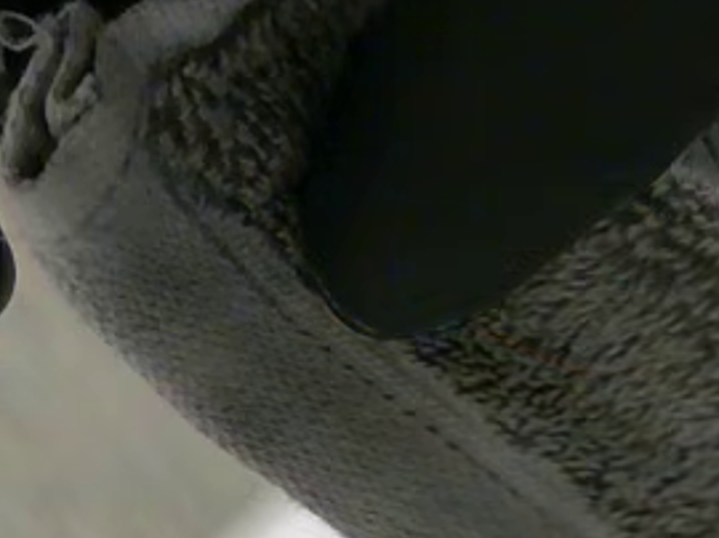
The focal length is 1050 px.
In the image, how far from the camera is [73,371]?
1.896 ft

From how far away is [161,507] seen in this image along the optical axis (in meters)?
0.61

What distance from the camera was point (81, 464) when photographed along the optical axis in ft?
1.91

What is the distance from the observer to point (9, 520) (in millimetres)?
567

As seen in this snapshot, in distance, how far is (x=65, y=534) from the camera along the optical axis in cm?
58.2

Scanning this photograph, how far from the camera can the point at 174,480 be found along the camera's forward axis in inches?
24.00

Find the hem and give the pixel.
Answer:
[272, 424]
